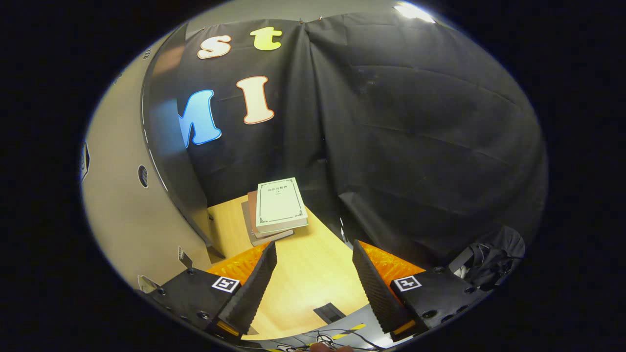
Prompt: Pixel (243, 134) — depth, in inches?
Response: About 25.3 in

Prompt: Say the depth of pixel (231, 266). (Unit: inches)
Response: About 3.3 in

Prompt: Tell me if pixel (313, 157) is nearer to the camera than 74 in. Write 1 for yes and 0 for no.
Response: 1

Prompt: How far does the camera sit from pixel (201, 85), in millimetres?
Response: About 429 mm

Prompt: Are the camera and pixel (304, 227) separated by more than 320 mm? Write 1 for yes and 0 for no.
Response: 1

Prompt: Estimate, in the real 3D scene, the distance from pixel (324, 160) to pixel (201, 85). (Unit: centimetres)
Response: About 76.5 cm

